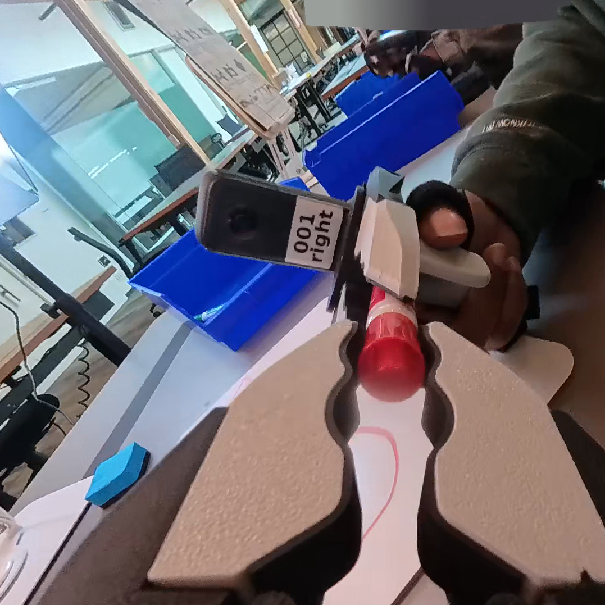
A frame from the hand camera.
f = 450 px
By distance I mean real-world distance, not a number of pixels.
A straight line from the spot at pixel (349, 74) to the spot at pixel (332, 95) would be 0.161 m long.
Between the spot at pixel (376, 339) and the spot at pixel (135, 407), the one that lies farther from the camera is the spot at pixel (135, 407).
The distance between the lens and the spot at pixel (228, 267) is 0.825 m.
Straight-line distance, the spot at pixel (228, 267) to the spot at pixel (223, 272): 0.012 m.
The spot at pixel (526, 236) appears at a camera distance of 0.282 m.
Measured from the camera, the spot at pixel (223, 272) is 0.823 m away.
The spot at pixel (332, 95) appears at a camera distance of 2.888 m.
